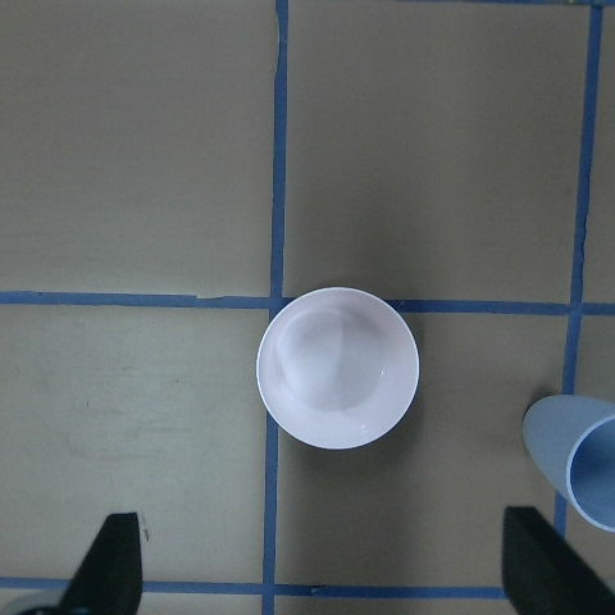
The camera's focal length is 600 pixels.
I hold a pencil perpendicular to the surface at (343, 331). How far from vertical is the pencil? 3°
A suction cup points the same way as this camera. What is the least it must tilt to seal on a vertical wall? 83°
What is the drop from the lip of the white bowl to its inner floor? 41 millimeters
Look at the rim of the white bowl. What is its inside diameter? 112 millimeters
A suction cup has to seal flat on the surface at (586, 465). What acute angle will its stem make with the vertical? 85°
